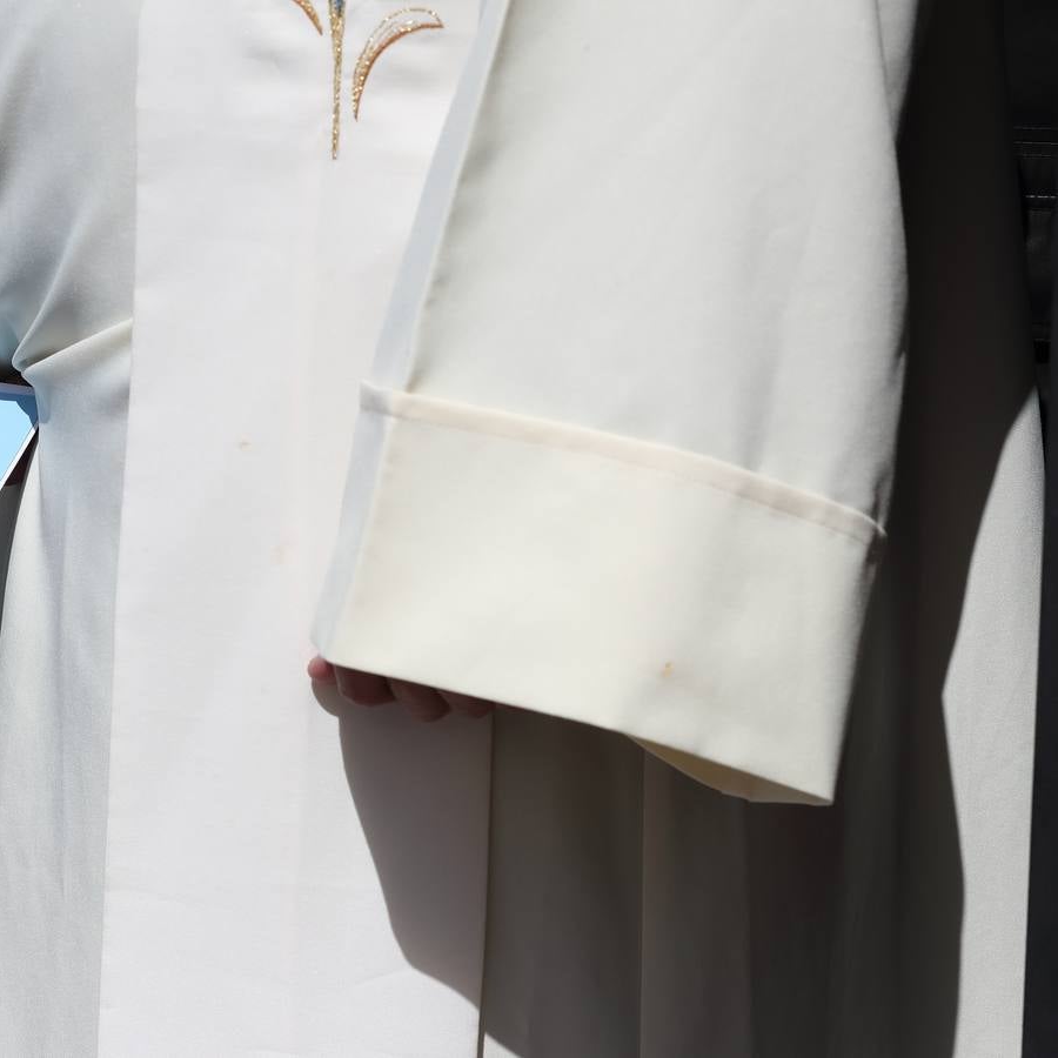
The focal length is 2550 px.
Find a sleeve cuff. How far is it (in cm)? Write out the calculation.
Location: (605, 587)
Edge pixels: (349, 502), (854, 668)
Size in the image = sqrt((854 - 349)^2 + (668 - 502)^2) = 532 px
Physical size ≈ 22.3 cm
Depth = focal length * physical size / size in the image = 2550 * 22.3 / 532 = 106.9 cm
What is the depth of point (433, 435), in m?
1.085
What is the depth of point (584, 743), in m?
1.173
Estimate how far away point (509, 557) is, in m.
1.074
